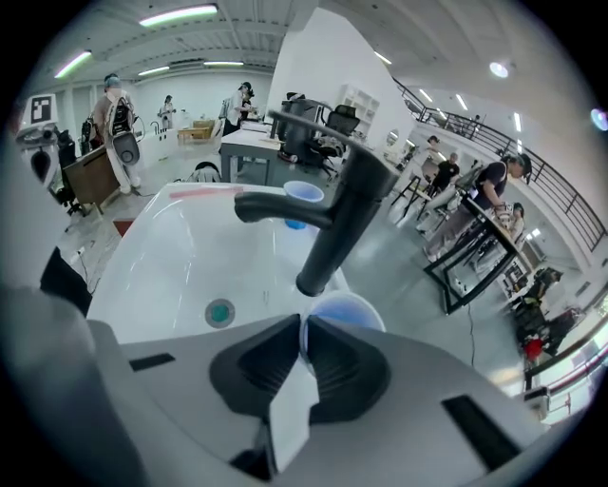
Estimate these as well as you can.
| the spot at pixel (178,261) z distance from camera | 179 mm |
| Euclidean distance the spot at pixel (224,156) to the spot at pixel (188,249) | 949 mm |
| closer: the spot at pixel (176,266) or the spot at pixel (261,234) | the spot at pixel (176,266) |
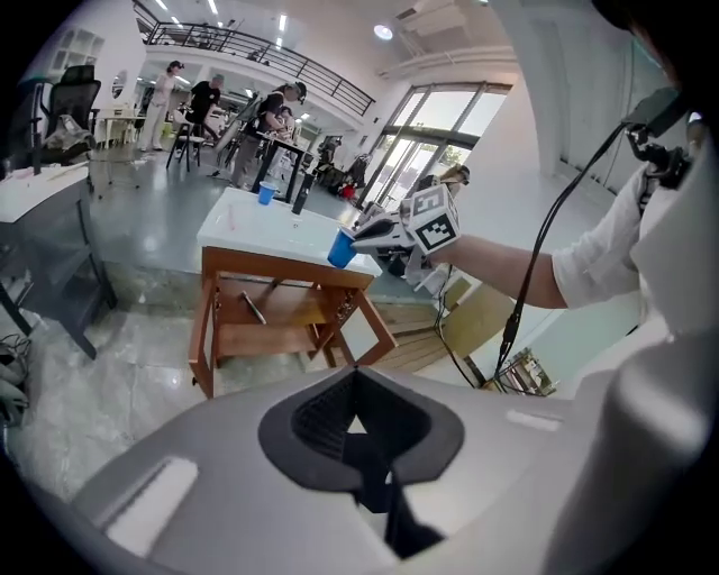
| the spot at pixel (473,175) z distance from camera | 2022 mm |
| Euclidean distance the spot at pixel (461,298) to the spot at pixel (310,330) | 2026 mm |
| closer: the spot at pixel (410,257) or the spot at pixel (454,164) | the spot at pixel (410,257) |
